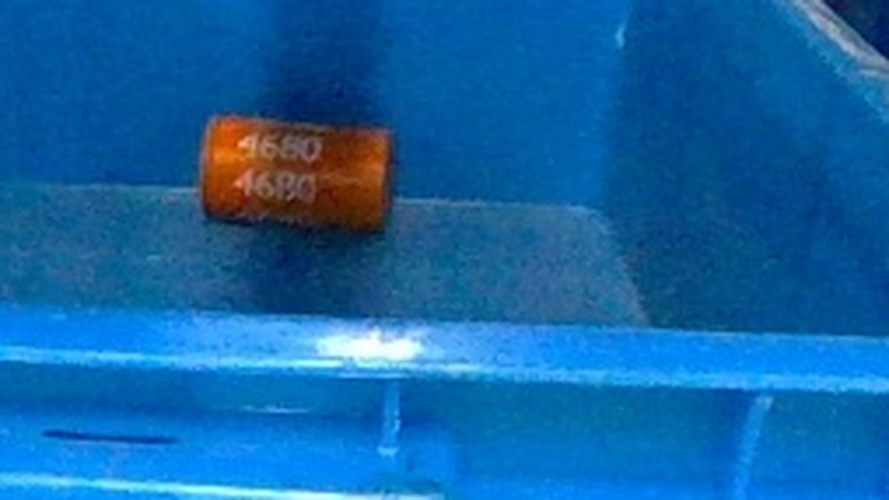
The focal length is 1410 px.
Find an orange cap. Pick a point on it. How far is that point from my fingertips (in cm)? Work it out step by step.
Where the fingertips would meet: pixel (466, 483), depth ≈ 10.1 cm
Orange cap: pixel (264, 169), depth ≈ 59.3 cm
Ahead = object depth - fingertip depth = 59.3 - 10.1 = 49.2 cm
Right of the fingertips ≈ -4.1 cm
Down from the fingertips ≈ -2.1 cm
Total distance = √(ahead² + right² + down²) = √(49.2² + (-4.1)² + (-2.1)²) = 49.4 cm
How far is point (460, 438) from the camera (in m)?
0.206
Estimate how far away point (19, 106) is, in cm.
63.0
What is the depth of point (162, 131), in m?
0.637
